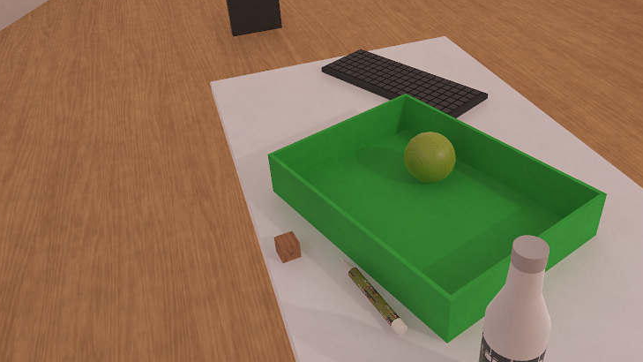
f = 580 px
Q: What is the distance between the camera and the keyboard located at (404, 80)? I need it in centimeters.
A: 122.6
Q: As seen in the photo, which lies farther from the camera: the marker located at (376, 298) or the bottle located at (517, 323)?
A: marker
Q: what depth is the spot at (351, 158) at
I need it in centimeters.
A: 102.9
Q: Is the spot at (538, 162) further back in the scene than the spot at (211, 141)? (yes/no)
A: No.
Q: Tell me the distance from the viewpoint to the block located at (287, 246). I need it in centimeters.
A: 81.8
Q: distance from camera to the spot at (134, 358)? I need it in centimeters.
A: 154.2
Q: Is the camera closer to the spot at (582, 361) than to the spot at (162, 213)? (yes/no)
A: Yes.
